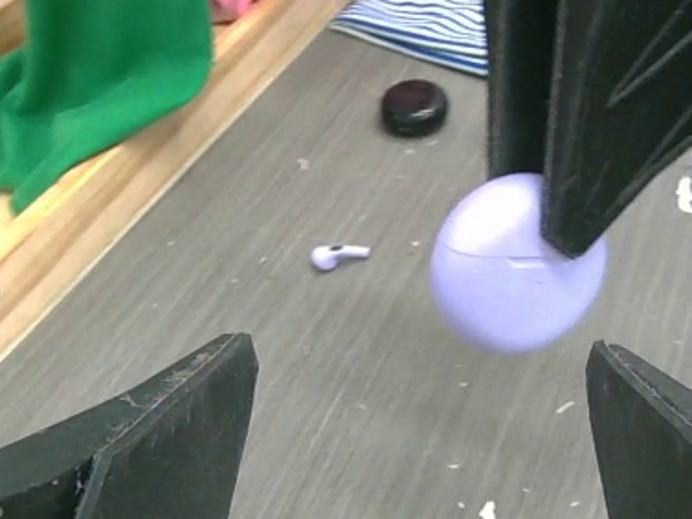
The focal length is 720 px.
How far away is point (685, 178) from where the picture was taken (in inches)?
16.78

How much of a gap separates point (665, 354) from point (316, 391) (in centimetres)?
17.6

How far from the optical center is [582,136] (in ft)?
0.51

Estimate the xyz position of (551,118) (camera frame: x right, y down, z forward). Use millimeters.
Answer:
(47, -32, 161)

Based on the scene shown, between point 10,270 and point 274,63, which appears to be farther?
point 274,63

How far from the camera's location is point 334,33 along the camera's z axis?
0.61m

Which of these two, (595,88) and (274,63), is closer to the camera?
(595,88)

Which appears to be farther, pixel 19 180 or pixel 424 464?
pixel 19 180

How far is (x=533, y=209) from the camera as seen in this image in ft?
0.56

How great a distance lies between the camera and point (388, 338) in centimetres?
38.1

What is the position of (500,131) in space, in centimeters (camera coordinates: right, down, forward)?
(4.0, -3.3, 18.3)

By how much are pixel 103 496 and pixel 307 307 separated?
320mm

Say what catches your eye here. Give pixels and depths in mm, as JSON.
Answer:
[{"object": "lilac case", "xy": [516, 263], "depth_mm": 171}]

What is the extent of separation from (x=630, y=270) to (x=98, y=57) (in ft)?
1.18

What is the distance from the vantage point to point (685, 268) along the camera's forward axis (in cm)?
37.8

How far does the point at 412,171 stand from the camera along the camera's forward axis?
18.53 inches

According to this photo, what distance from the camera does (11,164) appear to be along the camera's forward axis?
503 millimetres
